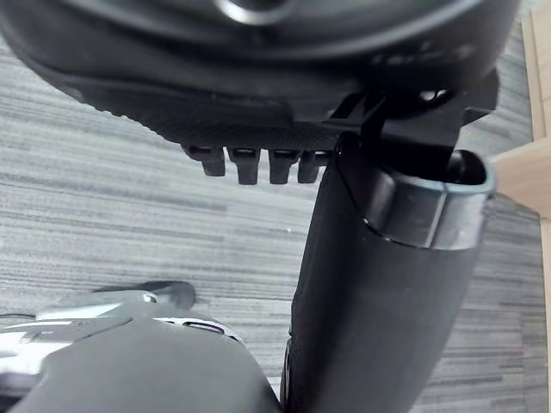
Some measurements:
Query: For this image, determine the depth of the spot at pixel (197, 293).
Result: The spot at pixel (197, 293) is at a depth of 51.6 centimeters.
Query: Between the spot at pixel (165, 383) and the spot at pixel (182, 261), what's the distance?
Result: The distance separating the spot at pixel (165, 383) and the spot at pixel (182, 261) is roughly 46.8 centimeters.
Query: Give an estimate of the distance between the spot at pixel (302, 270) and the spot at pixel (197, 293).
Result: Measured in 3D, the distance from the spot at pixel (302, 270) to the spot at pixel (197, 293) is 50.1 centimeters.
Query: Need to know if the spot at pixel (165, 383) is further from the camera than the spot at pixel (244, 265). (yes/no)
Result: no
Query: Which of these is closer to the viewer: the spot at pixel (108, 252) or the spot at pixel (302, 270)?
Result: Weighing the spot at pixel (108, 252) against the spot at pixel (302, 270) for camera distance, the nearer is the spot at pixel (302, 270).
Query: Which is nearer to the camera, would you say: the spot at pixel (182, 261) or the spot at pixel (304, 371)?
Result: Comparing the spot at pixel (182, 261) and the spot at pixel (304, 371), the smaller distance from the camera belongs to the spot at pixel (304, 371).
